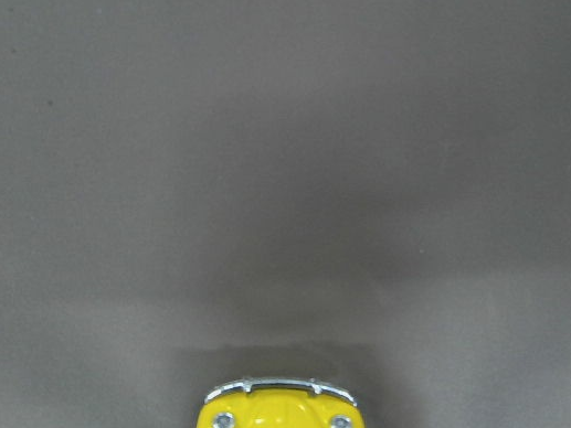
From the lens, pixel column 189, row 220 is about 151 mm away.
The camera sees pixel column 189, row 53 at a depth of 148 mm.
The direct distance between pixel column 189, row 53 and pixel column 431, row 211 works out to 86 mm.
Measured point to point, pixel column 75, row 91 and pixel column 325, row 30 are 74 mm apart.
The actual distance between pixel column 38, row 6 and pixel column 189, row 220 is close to 74 mm.
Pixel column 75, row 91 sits 146 mm from the camera.
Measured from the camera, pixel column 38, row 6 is 143 mm away.
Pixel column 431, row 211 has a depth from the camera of 156 mm.
